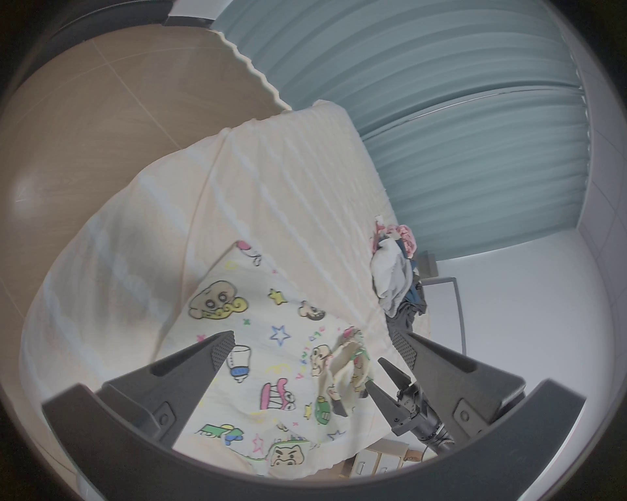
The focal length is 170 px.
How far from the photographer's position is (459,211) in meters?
1.312

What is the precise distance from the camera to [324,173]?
1.428 feet

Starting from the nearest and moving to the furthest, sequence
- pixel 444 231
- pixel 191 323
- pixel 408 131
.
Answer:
pixel 191 323, pixel 408 131, pixel 444 231

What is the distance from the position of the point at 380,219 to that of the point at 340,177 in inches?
14.48

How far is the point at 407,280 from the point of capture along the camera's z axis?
57.6cm

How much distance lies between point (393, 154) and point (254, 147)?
1.342 metres

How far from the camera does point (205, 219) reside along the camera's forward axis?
0.559 feet

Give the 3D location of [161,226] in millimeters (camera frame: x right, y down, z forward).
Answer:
(-145, -23, 127)

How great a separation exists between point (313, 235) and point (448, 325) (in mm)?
1850

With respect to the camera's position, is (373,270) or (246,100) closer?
(373,270)

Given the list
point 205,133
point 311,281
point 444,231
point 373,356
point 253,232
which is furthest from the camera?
point 444,231

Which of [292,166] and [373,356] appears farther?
[373,356]

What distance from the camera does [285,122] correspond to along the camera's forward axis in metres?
0.351

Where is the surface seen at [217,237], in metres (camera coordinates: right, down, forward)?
(-0.109, -0.015, 0.177)

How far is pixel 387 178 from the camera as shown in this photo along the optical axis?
136.2 cm

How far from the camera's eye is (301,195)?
0.330 metres

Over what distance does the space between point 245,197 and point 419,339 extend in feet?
0.807

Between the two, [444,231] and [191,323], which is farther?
[444,231]

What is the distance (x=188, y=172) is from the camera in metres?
0.164

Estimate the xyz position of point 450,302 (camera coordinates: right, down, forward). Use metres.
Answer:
(1.473, 0.562, 1.460)

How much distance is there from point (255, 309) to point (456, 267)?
235.0 cm

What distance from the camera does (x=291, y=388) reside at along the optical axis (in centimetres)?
15.6

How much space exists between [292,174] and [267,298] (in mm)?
256
